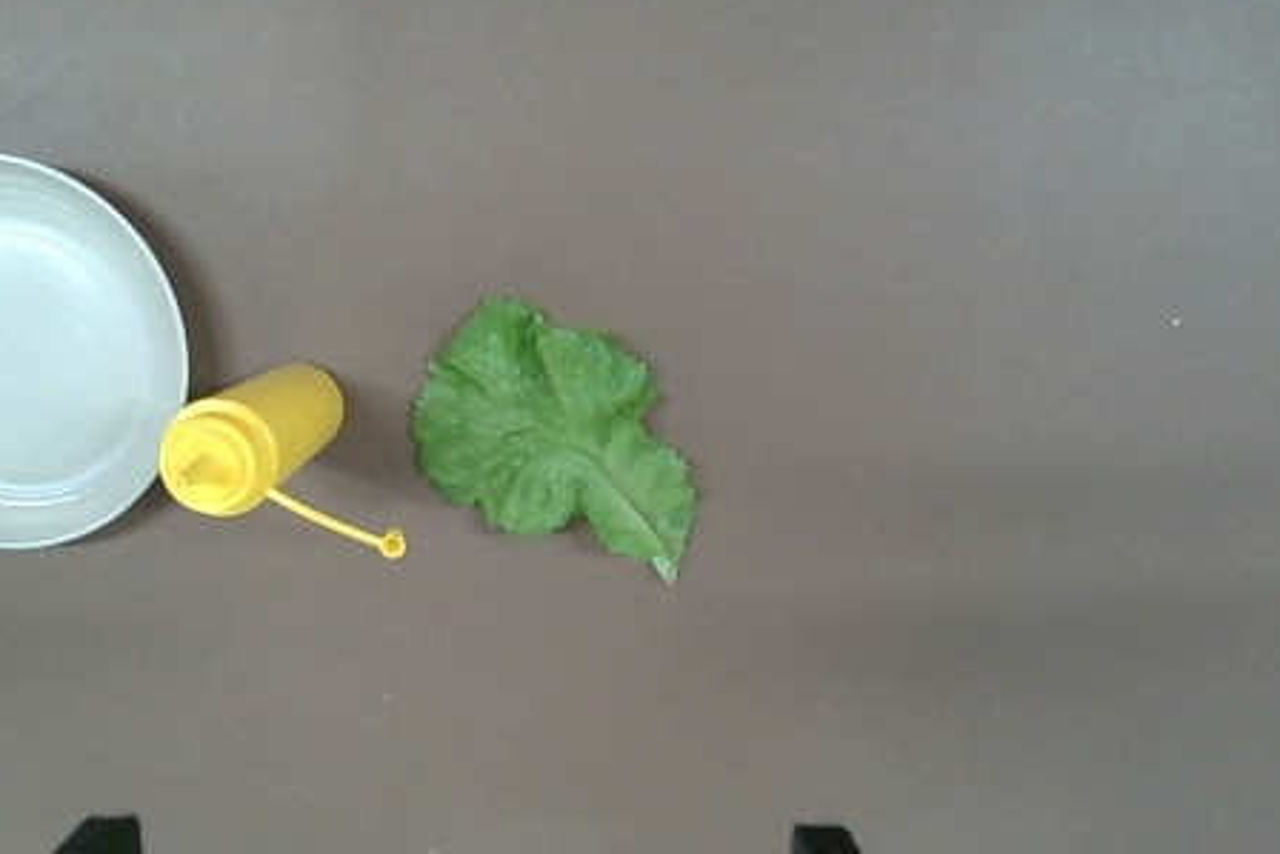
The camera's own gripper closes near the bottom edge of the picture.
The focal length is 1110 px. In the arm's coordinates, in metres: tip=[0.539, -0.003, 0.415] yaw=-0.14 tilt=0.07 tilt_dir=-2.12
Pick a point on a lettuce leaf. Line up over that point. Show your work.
Lettuce leaf: at (527, 421)
Where the gripper would land: (541, 425)
Error right in the picture ≈ -0.008 m
Error up in the picture ≈ 0.002 m
Picture right, in the arm's axes = (cos(yaw), sin(yaw)) = (cos(-0.14), sin(-0.14)) = (0.990, -0.140)
Picture up, in the arm's axes = (-sin(yaw), cos(yaw)) = (0.140, 0.990)
Move = error right × picture right + error up × picture up = -0.008 × (0.990, -0.140) + 0.002 × (0.140, 0.990) = (-0.008, 0.003) m
New position = tip + move = (0.539, -0.003) + (-0.008, 0.003) = (0.531, 0.000) m
Length of the move = √((-0.008)² + 0.003²) = 0.009 m
Already lined up (within 0.02 m)? 0.009 < 0.02, so yes
